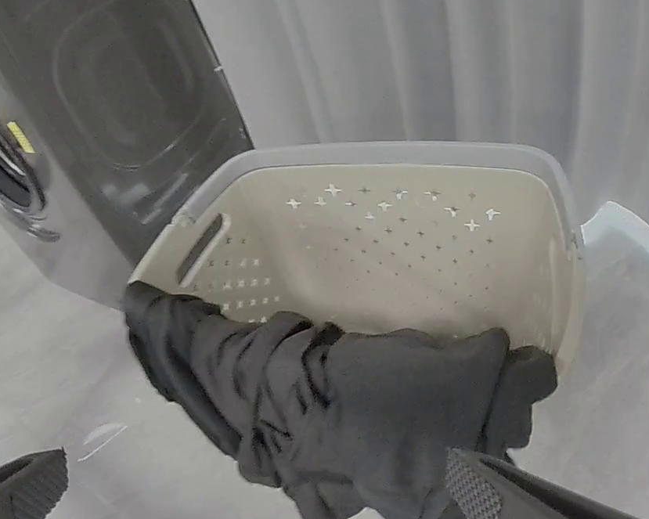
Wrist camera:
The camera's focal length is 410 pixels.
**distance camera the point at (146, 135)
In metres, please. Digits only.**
0.623

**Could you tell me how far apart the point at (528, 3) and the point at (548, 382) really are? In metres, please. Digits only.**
0.538

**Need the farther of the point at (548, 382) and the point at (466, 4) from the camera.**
point at (466, 4)

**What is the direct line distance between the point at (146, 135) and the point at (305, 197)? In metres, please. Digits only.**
0.318

